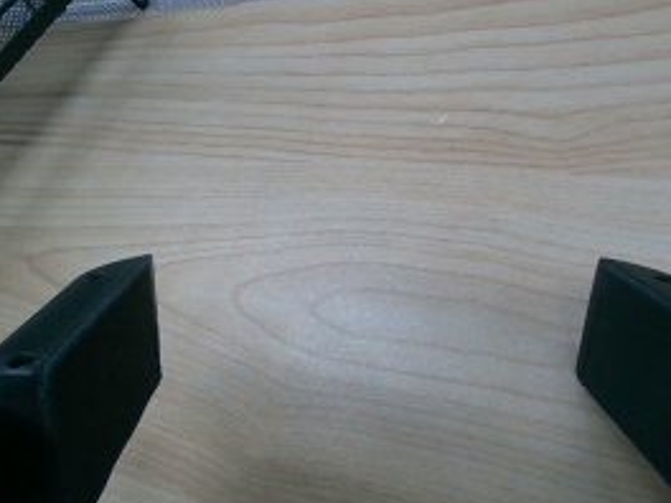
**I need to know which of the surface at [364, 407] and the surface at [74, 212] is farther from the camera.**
surface at [74, 212]

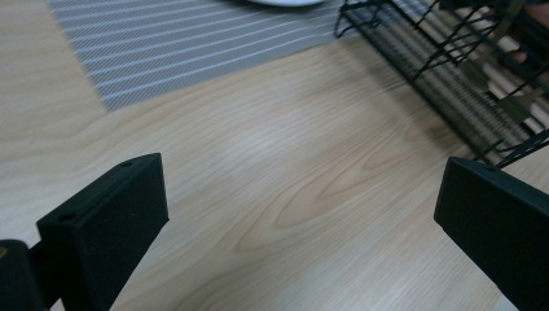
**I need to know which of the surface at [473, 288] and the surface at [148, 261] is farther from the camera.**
surface at [473, 288]

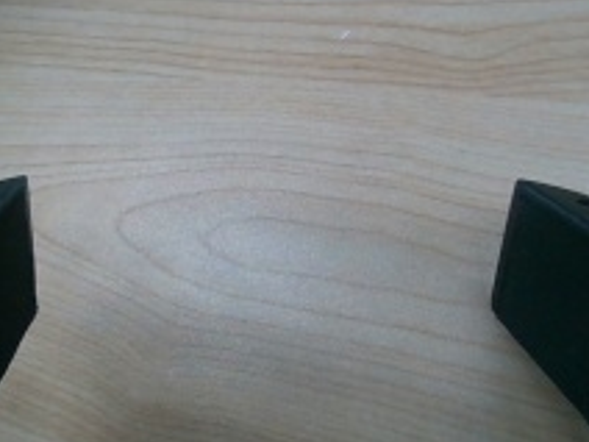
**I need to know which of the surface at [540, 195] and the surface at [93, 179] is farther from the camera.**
surface at [93, 179]

